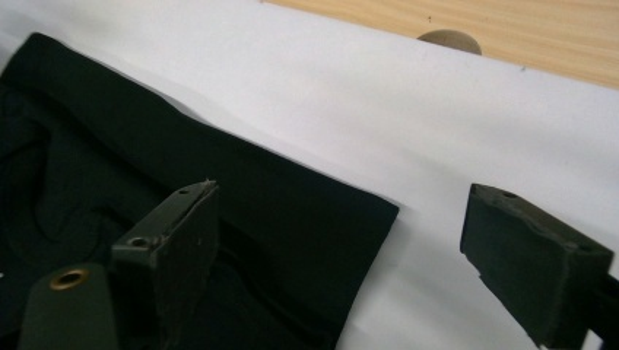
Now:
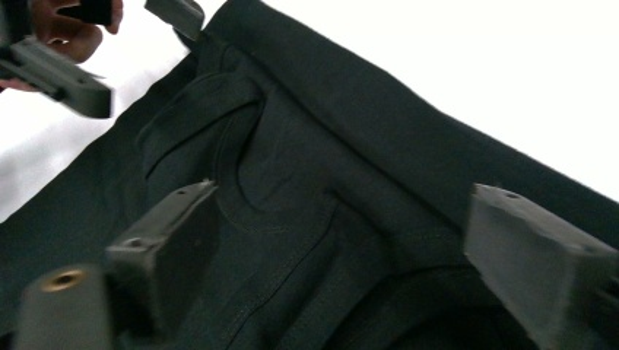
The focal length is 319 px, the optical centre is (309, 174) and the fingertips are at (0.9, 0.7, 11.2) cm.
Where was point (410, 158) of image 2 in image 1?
[182, 167]
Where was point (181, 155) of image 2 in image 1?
out of view
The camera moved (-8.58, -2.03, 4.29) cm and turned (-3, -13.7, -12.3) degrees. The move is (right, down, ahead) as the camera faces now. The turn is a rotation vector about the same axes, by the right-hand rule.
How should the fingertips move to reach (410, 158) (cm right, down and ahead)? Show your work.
In image 1: (182, 167)
Lens distortion: small
Corrected for the turn = (182, 167) rotated by (3, 13.7, 12.3) degrees = (269, 134)
Shift in x = 269 − 410 = -141 px
Pixels from centre = 269 − 309 = -40 px
Depth = (focal length × move right − pixels from centre × move ahead) ÷ shift = (319 × (-8.58) − (-40) × 4.29) ÷ (-141) = (-2737.02 − (-171.6)) ÷ (-141) = -2565.42 ÷ (-141) = 18.2 cm
Right of the camera = (x − centre x) × depth ÷ focal length = (410 − 309) × 18.2 ÷ 319 = 5.8 cm
Down from the camera = (y − centre y) × depth ÷ focal length = (158 − 174) × 18.2 ÷ 319 = -0.9 cm
Offset = (right, down, depth) − fingertips = (5.8, -0.9, 18.2) − (0.9, 0.7, 11.2) = (4.9, -1.6, 7.0) cm
If I closed now, would that point be between the fingertips? no
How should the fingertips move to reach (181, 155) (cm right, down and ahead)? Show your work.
In image 1: out of view, so can't triangulate
Depth ≈ 22.9 cm
Right of the camera = (x − centre x) × depth ÷ focal length = (181 − 309) × 22.9 ÷ 319 = -9.2 cm
Down from the camera = (y − centre y) × depth ÷ focal length = (155 − 174) × 22.9 ÷ 319 = -1.4 cm
Offset = (right, down, depth) − fingertips = (-9.2, -1.4, 22.9) − (0.9, 0.7, 11.2) = (-10.1, -2.1, 11.7) cm
If I closed now, would that point be between the fingertips? no
